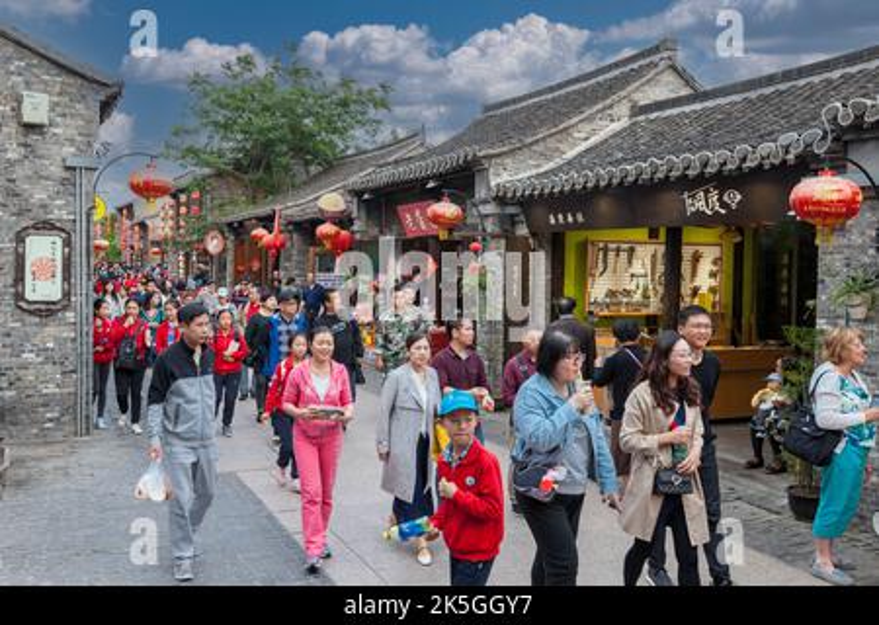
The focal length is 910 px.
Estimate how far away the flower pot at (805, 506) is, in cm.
703.9
